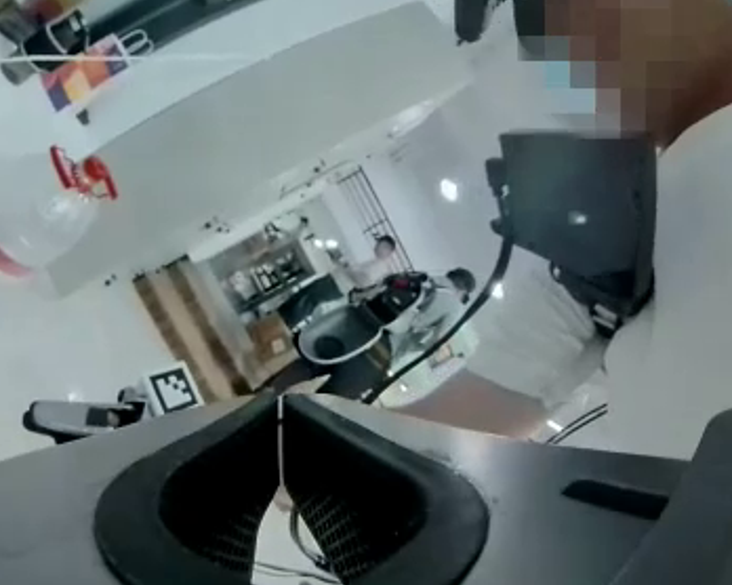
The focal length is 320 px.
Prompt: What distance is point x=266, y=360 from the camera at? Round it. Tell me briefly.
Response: Roughly 229 centimetres from the viewpoint.

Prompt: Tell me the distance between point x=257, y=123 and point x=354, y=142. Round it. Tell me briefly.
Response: 38 centimetres

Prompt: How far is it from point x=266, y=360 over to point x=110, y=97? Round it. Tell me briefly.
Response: The distance is about 197 centimetres.

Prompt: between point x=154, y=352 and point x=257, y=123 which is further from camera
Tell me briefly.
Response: That would be point x=154, y=352.

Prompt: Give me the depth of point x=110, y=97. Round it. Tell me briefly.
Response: It's 73 centimetres away.

